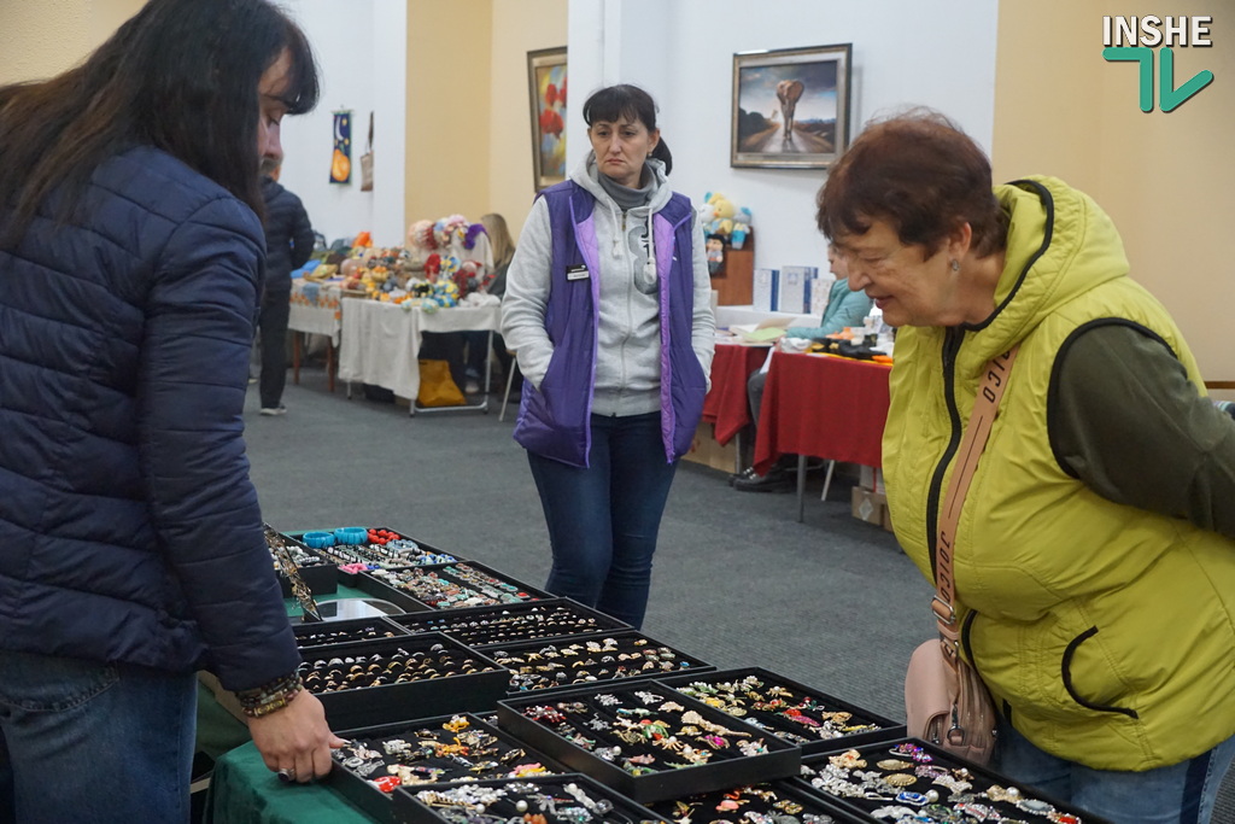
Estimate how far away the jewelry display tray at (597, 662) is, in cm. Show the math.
Opposite edges: (508, 691), (711, 665)
Real span ≈ 32.3 cm
Span in pixels = √((711 - 508)² + (691 - 665)²) = 205 px
Focal length ≈ 1350 px
Depth = focal length × real span / span in pixels = 1350 × 32.3 / 205 = 212.7 cm
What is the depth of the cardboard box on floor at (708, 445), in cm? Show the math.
Opposite edges: (692, 445), (739, 467)
Real span ≈ 28.5 cm
Span in pixels = √((739 - 692)² + (467 - 445)²) = 52 px
Depth = focal length × real span / span in pixels = 1350 × 28.5 / 52 = 739.9 cm
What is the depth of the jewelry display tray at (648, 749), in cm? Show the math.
Opposite edges: (498, 707), (800, 766)
Real span ≈ 37.1 cm
Span in pixels = √((800 - 498)² + (766 - 707)²) = 308 px
Depth = focal length × real span / span in pixels = 1350 × 37.1 / 308 = 162.6 cm
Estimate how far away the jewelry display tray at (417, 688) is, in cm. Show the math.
Opposite edges: (308, 691), (499, 664)
Real span ≈ 26.6 cm
Span in pixels = √((499 - 308)² + (691 - 664)²) = 193 px
Depth = focal length × real span / span in pixels = 1350 × 26.6 / 193 = 186.1 cm
